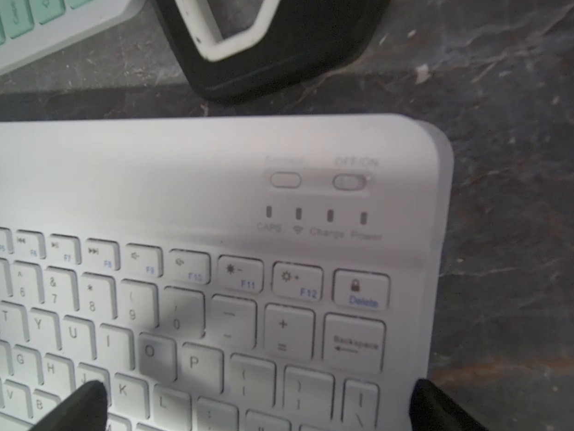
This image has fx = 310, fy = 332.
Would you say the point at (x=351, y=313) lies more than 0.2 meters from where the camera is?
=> No
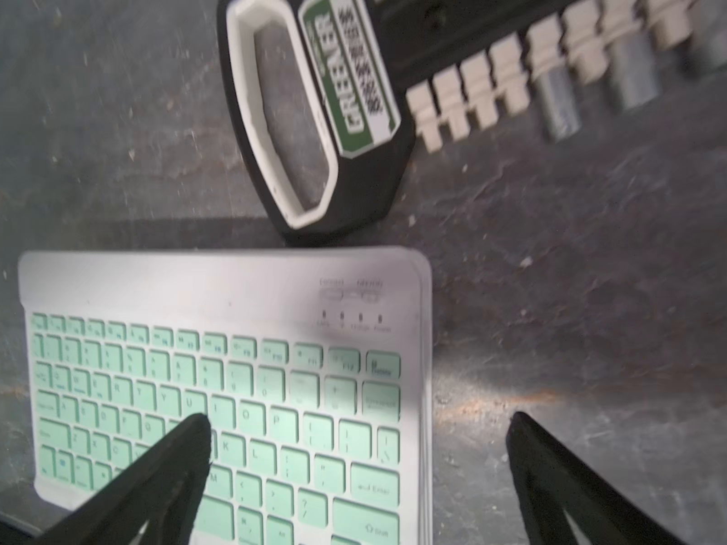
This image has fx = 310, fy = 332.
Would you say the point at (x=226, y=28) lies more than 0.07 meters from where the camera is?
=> Yes
